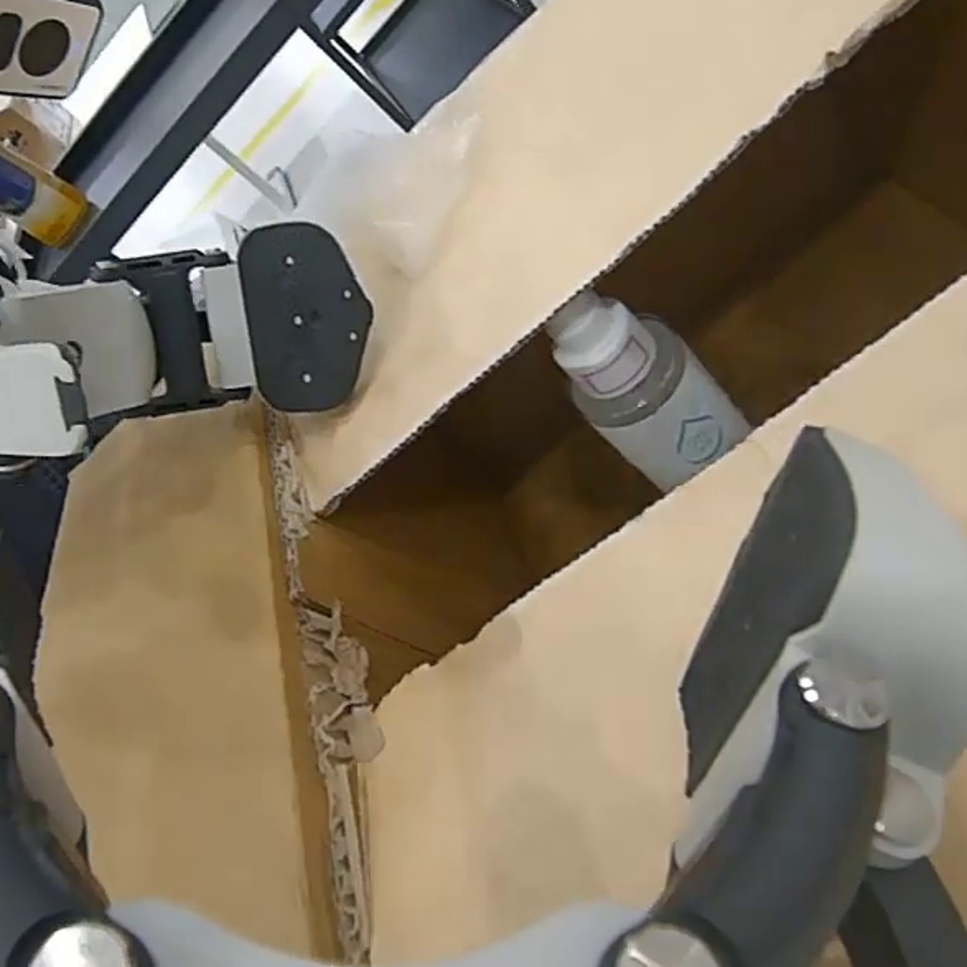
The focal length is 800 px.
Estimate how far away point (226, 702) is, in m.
0.206
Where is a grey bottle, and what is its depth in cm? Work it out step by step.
Pixel: (654, 387)
Opposite edges: (590, 425), (687, 344)
Size in the image = √((687 - 590)² + (425 - 344)²) = 126 px
Real size ≈ 3.9 cm
Distance from the camera = focal length × real size / size in the image = 800 × 3.9 / 126 = 24.8 cm
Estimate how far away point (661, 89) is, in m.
0.212
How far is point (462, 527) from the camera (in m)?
0.314
